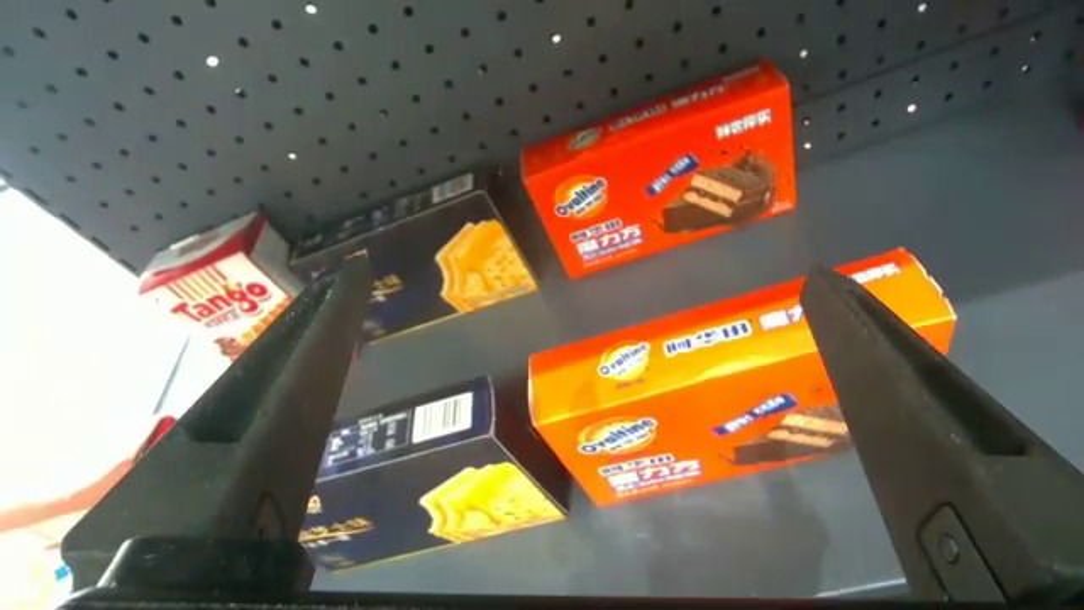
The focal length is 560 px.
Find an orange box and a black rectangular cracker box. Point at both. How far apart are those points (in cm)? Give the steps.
Orange box: pixel (664, 177), depth: about 38.2 cm
Black rectangular cracker box: pixel (442, 475), depth: about 26.8 cm
Gap across the image: about 21.6 cm
Depth gap = 38.2 - 26.8 = 11.4 cm
Total distance = sqrt(gap across the image^2 + depth gap^2) = sqrt(21.6^2 + 11.4^2) = 24.4 cm
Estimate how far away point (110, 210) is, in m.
0.415
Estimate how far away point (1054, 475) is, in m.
0.071
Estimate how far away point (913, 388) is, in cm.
8.6
